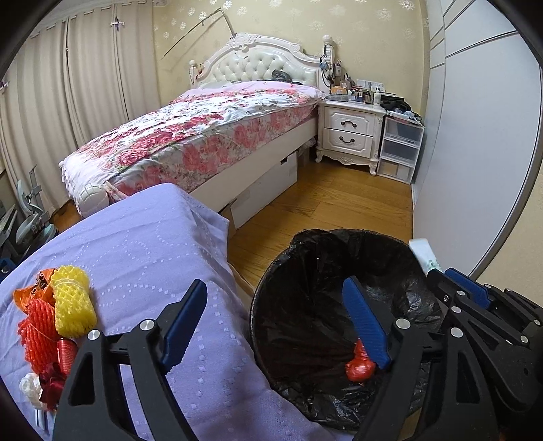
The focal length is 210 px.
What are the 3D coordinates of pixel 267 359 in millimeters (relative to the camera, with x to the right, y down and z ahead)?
(-7, 136, 184)

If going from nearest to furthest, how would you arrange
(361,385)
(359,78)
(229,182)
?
(361,385) → (229,182) → (359,78)

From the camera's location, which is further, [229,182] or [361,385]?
[229,182]

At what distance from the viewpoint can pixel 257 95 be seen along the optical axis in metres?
1.226

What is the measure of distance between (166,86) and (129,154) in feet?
9.596

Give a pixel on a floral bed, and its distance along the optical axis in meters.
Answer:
(204, 132), 0.685 meters

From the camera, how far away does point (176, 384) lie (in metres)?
0.099

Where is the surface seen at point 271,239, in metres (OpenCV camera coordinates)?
(-0.015, 0.062, 1.103)

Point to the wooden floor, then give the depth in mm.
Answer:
(325,204), 1307 mm

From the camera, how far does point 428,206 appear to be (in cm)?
84.3

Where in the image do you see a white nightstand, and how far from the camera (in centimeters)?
(350, 132), 143.6 centimeters

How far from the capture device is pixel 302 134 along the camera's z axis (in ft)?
4.619

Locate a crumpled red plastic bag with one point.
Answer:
(358, 367)

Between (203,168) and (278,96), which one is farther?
(278,96)

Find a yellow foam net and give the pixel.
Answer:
[72, 305]

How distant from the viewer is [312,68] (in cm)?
151.5

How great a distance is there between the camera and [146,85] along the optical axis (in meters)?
2.028

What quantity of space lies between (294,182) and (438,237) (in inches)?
42.62

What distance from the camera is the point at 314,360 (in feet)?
0.817

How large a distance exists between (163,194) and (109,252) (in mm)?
128

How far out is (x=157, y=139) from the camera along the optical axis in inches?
22.88

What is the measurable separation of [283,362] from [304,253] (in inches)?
5.89

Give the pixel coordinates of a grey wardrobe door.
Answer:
(475, 136)
